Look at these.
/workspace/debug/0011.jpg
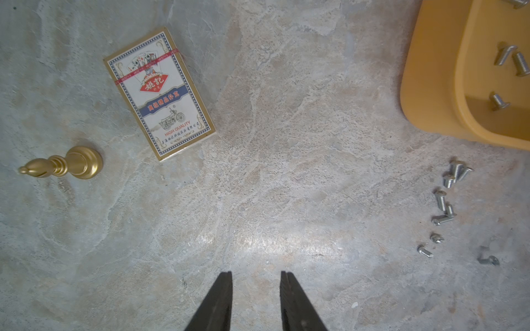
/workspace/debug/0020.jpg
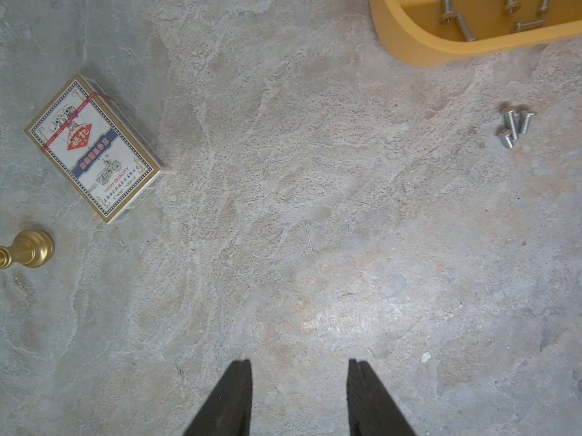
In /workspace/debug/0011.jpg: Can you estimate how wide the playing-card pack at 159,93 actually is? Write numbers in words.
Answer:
five centimetres
